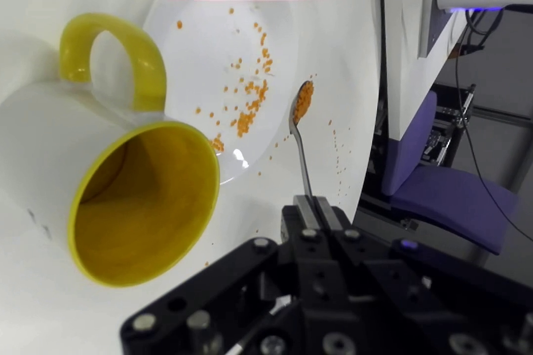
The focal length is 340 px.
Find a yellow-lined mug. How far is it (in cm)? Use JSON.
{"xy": [112, 179], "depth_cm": 22.8}
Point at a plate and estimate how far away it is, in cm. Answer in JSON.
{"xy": [226, 41], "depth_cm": 27.5}
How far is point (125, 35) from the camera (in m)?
0.139
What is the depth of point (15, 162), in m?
0.153
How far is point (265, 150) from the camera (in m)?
0.387
